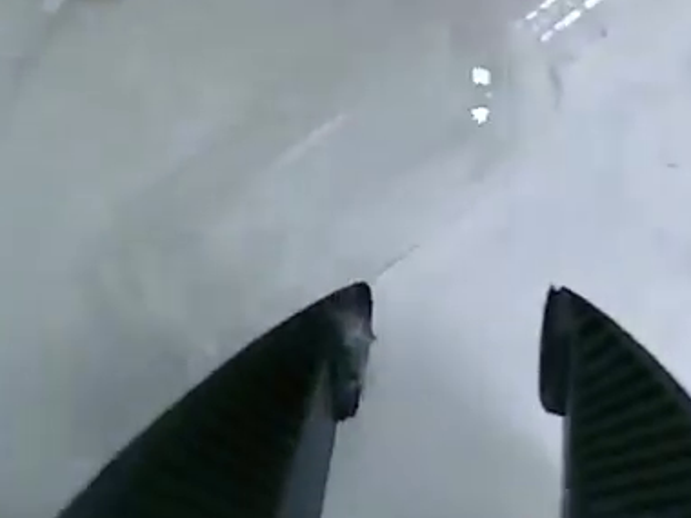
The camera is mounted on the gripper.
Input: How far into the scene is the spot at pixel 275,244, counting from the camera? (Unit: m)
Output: 0.199 m
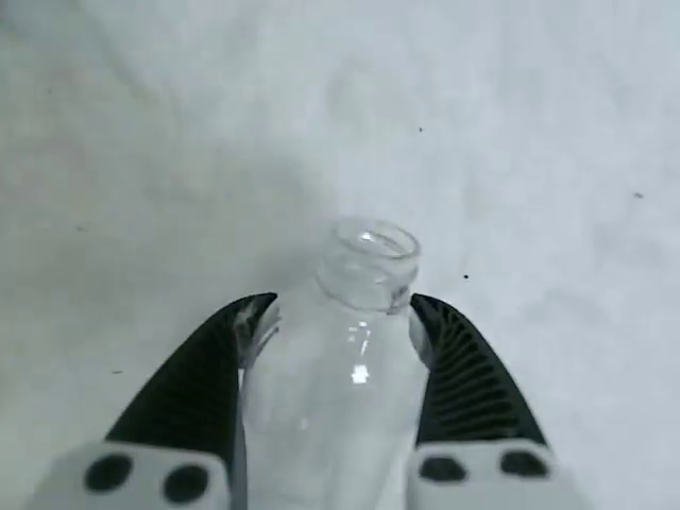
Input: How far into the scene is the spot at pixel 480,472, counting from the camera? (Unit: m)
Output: 0.075 m
